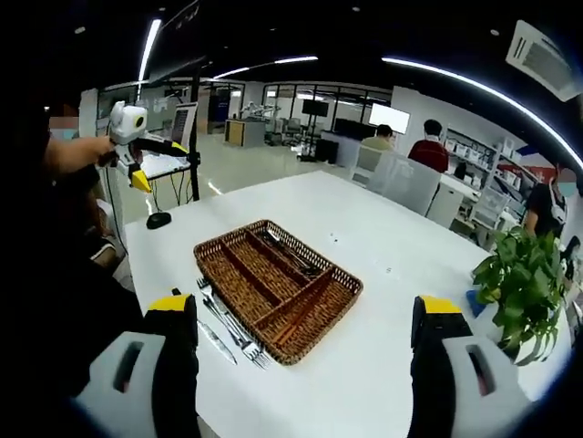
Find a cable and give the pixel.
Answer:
(157,219)

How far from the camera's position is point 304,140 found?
210.95 inches

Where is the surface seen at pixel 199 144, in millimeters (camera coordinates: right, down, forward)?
(-3026, -2027, 4871)

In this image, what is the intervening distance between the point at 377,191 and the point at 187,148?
1123mm

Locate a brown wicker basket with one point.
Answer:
(321, 327)

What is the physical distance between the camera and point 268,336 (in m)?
0.31

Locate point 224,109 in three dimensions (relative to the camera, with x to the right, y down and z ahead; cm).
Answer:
(-274.2, -364.3, 570.8)

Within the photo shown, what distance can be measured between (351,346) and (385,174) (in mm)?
1100

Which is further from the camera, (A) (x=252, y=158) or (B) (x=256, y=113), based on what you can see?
(B) (x=256, y=113)

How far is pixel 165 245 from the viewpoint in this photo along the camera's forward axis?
1.538 ft

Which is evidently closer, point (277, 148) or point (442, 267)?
point (442, 267)

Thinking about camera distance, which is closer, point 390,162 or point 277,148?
point 390,162

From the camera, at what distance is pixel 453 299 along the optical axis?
17.19 inches

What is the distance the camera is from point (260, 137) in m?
5.08

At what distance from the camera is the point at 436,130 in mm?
1695

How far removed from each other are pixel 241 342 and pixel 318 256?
28.4 centimetres

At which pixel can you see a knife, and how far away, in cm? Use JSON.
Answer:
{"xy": [214, 338], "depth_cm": 29.5}

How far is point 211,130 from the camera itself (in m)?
5.72

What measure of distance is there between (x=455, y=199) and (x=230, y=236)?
9.283 ft

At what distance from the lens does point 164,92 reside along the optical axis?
14.030ft

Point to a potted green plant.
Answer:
(519, 273)
